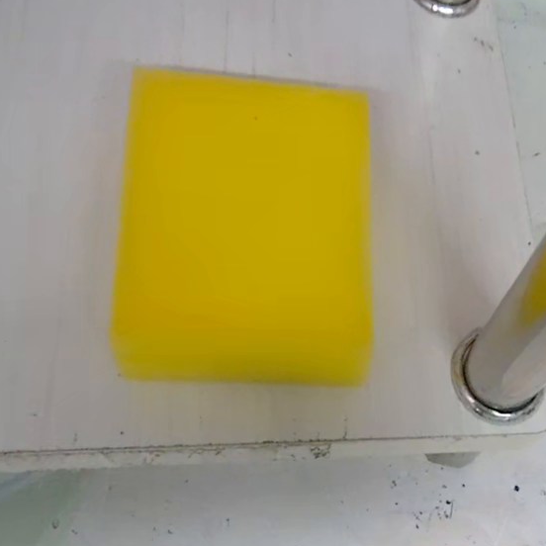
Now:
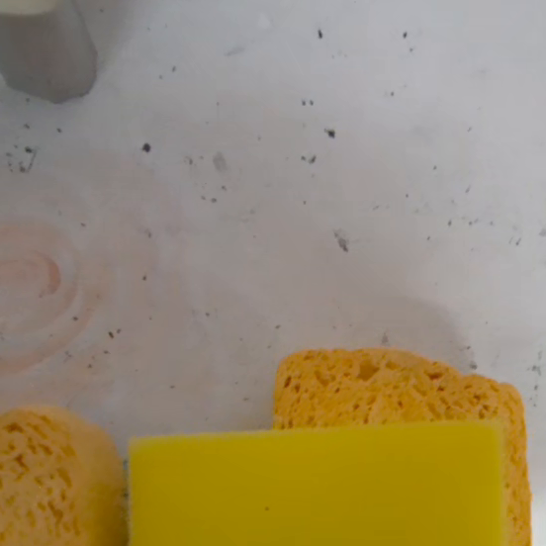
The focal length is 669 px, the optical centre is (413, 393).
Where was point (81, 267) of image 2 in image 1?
out of view
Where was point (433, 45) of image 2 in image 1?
out of view
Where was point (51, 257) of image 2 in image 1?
out of view
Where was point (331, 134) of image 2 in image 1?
out of view
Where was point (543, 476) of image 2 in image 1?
out of view
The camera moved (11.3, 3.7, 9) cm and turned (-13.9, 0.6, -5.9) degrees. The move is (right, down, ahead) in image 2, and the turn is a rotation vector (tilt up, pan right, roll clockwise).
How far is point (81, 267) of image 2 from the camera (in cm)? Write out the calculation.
Match in image 1: out of view, so can't triangulate
Estimated depth ≈ 17.8 cm
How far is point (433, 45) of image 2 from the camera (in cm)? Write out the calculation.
Match in image 1: out of view, so can't triangulate
Estimated depth ≈ 20.8 cm
